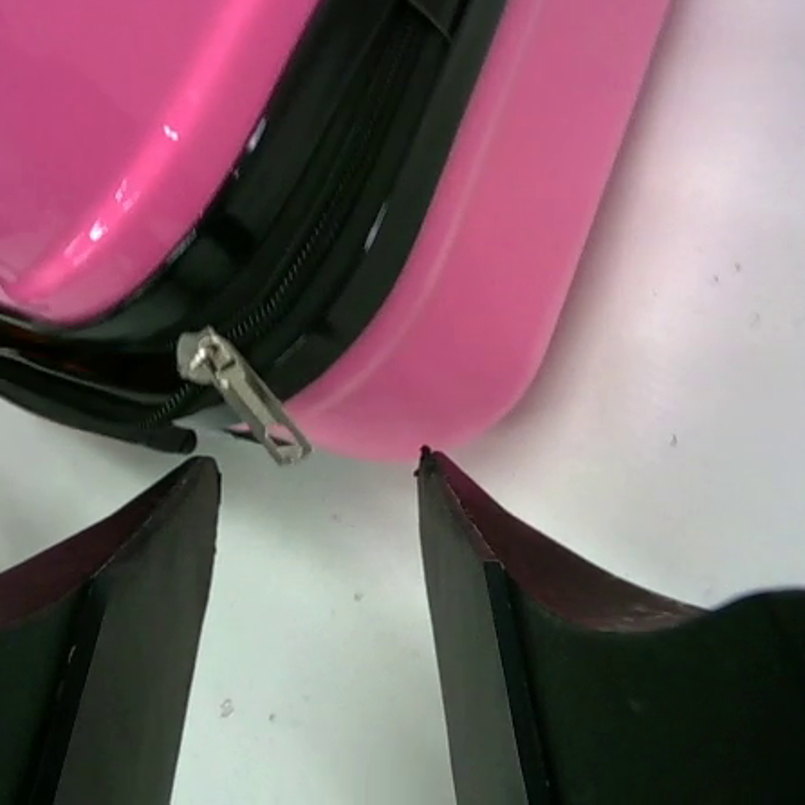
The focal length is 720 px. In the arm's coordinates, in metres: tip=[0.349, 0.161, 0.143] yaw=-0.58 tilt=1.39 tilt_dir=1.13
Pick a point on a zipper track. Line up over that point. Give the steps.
Zipper track: at (385, 91)
Going straight down, the gripper lands at: (551, 563)
Error right in the picture ≈ 0.030 m (measured parallel to the ground, though from here the point appears left of the landing spot)
Error up in the picture ≈ 0.078 m
Picture right, in the arm's axes = (cos(yaw), sin(yaw)) = (cos(-0.58), sin(-0.58)) = (0.836, -0.548)
Picture up, in the arm's axes = (-sin(yaw), cos(yaw)) = (0.548, 0.836)
Move = error right × picture right + error up × picture up = 0.030 × (0.836, -0.548) + 0.078 × (0.548, 0.836) = (0.068, 0.049) m
Goal = tip + move = (0.349, 0.161) + (0.068, 0.049) = (0.417, 0.210) m
Distance to move = √(0.068² + 0.049²) = 0.084 m
Lined up already (within 0.02 m)? 0.084 ≥ 0.02, so no
